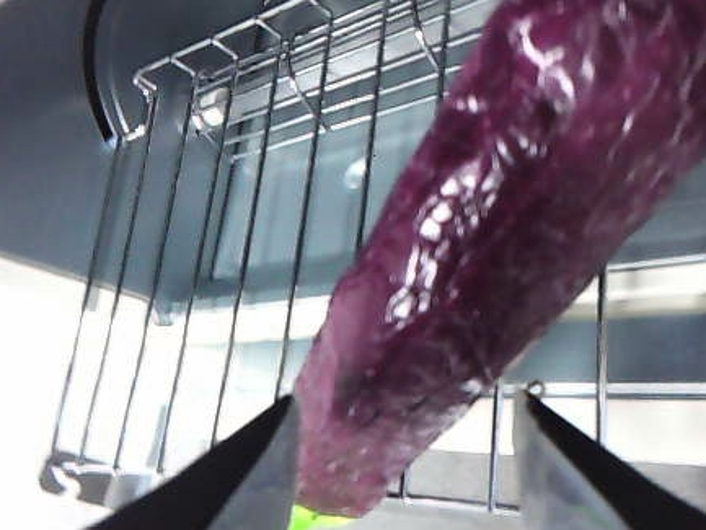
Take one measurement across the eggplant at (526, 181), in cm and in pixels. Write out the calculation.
Real span ≈ 3.9 cm
Edge pixels: (441, 107), (610, 255)
Span in the image = √((610 − 441)² + (255 − 107)²) = 225 px
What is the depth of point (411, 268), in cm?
12.4
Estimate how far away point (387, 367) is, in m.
0.131
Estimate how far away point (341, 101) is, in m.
0.321
